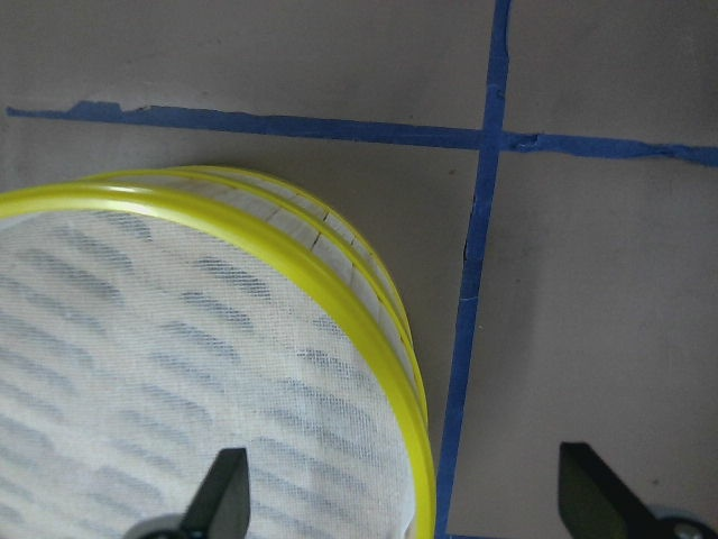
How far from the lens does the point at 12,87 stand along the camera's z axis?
26.4 centimetres

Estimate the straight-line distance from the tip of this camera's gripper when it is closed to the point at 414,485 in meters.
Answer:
0.02

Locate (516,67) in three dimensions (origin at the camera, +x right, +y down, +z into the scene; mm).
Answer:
(76, -98, 254)

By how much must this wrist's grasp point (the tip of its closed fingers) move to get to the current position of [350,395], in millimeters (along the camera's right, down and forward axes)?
(-16, -10, 38)

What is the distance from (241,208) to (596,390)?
0.23 m

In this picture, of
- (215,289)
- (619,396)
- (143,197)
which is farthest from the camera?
(619,396)

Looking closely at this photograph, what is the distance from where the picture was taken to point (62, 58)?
260 millimetres

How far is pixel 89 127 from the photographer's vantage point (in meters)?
0.27

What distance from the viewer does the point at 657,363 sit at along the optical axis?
11.33 inches

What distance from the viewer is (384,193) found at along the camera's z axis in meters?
0.27

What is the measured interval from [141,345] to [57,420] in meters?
0.05

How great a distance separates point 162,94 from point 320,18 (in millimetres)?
88

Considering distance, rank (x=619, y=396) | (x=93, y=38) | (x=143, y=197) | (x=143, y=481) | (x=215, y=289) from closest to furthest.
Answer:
(x=143, y=197) → (x=215, y=289) → (x=143, y=481) → (x=93, y=38) → (x=619, y=396)

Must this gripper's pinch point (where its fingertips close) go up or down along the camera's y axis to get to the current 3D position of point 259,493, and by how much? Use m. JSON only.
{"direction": "down", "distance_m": 0.035}

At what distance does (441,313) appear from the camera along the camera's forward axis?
0.28m

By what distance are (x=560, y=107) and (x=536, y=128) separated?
0.59 inches

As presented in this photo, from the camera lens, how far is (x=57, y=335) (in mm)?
202

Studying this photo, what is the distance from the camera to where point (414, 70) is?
0.840 ft

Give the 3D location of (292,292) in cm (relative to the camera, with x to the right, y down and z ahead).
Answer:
(-2.5, 0.8, 19.2)

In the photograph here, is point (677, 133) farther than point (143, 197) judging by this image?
Yes

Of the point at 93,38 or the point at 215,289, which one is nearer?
the point at 215,289

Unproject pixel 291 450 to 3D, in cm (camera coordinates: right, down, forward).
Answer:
(-2.8, 7.3, 20.9)

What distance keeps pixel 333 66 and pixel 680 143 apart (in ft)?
0.58

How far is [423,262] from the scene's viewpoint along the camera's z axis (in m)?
0.28

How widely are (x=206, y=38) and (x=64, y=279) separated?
0.14m

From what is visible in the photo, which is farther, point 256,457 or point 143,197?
point 256,457

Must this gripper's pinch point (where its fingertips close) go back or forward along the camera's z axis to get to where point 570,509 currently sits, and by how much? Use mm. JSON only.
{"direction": "back", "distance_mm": 21}
